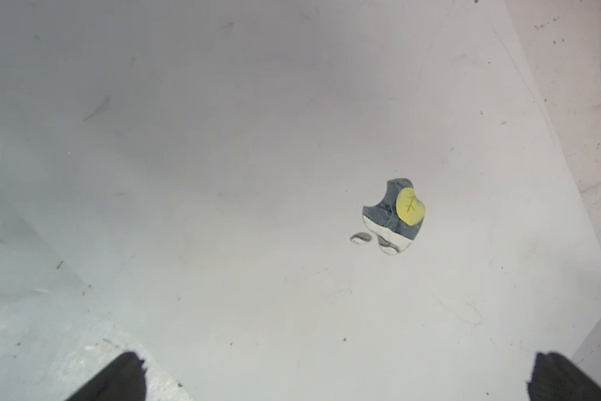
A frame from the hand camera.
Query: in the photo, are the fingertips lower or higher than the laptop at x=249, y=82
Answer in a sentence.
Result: The fingertips are lower in the photo.
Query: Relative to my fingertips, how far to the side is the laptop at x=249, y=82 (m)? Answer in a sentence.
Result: To line the gripper up with the laptop at x=249, y=82, it needs to move 0.038 m left.
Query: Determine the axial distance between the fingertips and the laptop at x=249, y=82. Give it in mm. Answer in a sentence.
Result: Ignoring sideways offset, the laptop at x=249, y=82 is ahead of the fingertips along the gripper's pointing direction by 87 mm.
